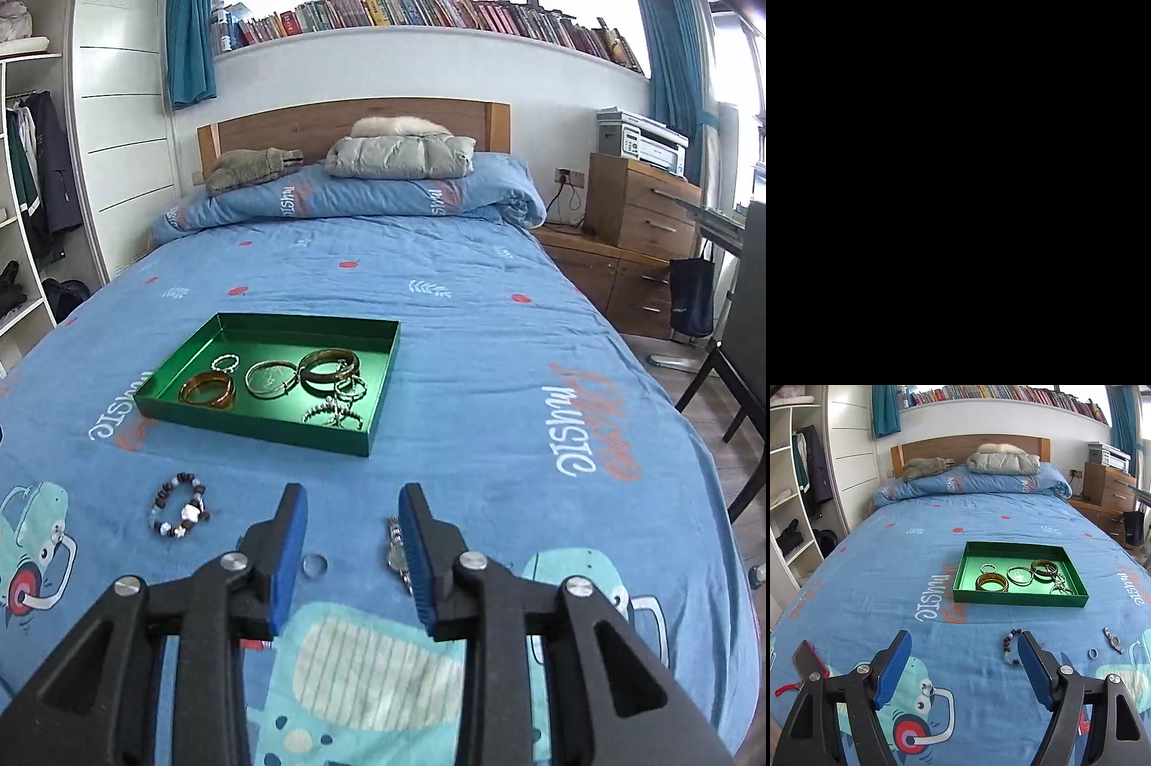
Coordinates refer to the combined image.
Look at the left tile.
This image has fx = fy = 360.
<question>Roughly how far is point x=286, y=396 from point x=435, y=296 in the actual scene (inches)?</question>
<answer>Around 14.4 in</answer>
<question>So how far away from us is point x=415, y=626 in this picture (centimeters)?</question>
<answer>Around 21.5 cm</answer>
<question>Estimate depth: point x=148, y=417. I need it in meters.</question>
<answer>Around 0.384 m</answer>
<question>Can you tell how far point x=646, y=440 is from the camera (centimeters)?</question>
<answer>Around 34.8 cm</answer>
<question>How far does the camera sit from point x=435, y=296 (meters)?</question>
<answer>Around 0.658 m</answer>
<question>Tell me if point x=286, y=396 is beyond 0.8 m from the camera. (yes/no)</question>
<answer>No</answer>
